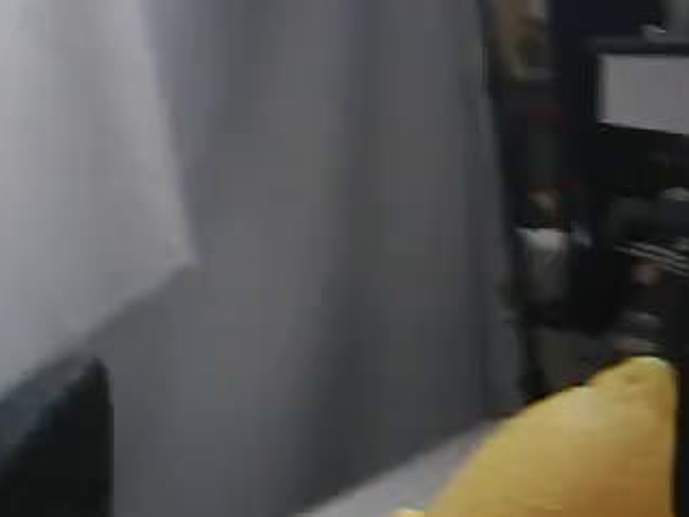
From the viewpoint of this photo, the surface at (405, 403) is 1.125 m away.
The 3D distance between the surface at (184, 347) and the surface at (268, 294) comes to 0.101 m.
The surface at (89, 261) and the surface at (113, 222) are 0.039 m apart.
Comparing the surface at (44, 67) with the surface at (268, 294), the nearer to the camera is the surface at (44, 67).
Along the camera's viewing axis, the surface at (89, 261) is 0.898 m out.
The distance of the surface at (44, 67) from the surface at (405, 403) is about 0.504 m.
